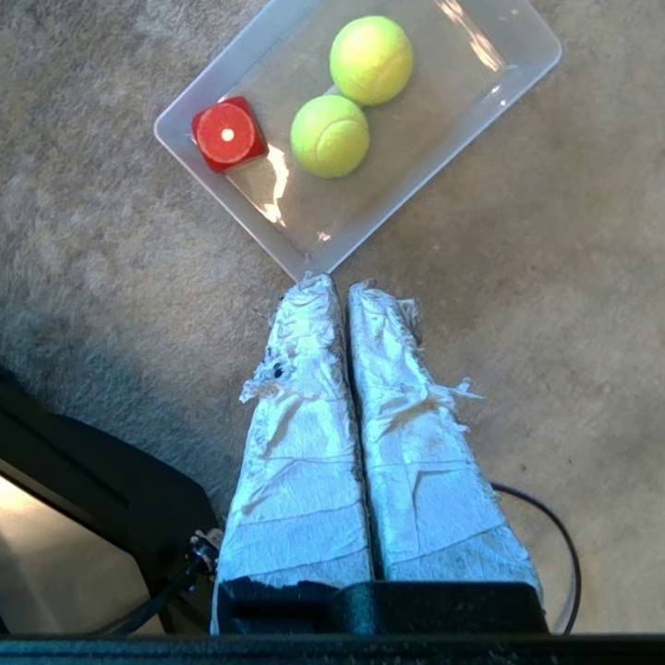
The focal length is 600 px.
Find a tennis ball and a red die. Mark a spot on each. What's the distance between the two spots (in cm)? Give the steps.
Tennis ball: at (372, 58), depth ≈ 45.1 cm
Red die: at (228, 137), depth ≈ 47.6 cm
Offset in the image plane ≈ 12.3 cm
Depth offset = 47.6 − 45.1 = 2.5 cm
Total distance = √(offset in the image plane² + depth offset²) = √(12.3² + 2.5²) = 12.6 cm
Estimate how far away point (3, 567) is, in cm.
37.4
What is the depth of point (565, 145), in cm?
52.8
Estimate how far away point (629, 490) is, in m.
0.632
